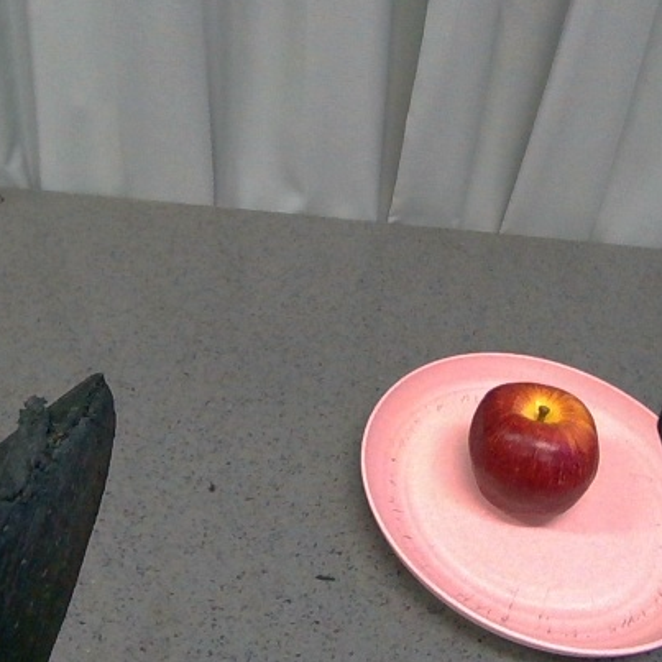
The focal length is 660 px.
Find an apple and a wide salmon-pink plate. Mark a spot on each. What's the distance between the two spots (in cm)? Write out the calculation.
Apple: at (531, 434), depth ≈ 38.2 cm
Wide salmon-pink plate: at (602, 580), depth ≈ 37.9 cm
Gap across the image ≈ 9.4 cm
Depth gap = 38.2 - 37.9 = 0.3 cm
Straight-line distance = sqrt(gap across the image^2 + depth gap^2) = sqrt(9.4^2 + 0.3^2) = 9.4 cm
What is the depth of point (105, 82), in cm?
68.8
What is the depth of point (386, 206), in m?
0.745
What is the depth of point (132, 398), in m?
0.491
